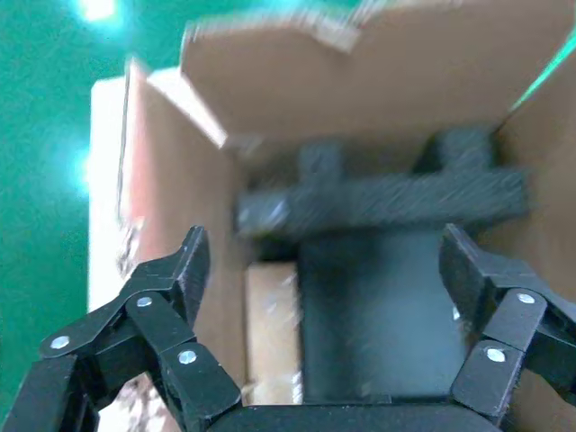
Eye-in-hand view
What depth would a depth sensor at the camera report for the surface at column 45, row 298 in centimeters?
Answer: 43.6 cm
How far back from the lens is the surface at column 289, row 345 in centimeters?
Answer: 38.9 cm
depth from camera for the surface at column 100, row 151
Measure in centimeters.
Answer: 45.1 cm
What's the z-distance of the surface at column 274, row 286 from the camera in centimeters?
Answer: 39.8 cm
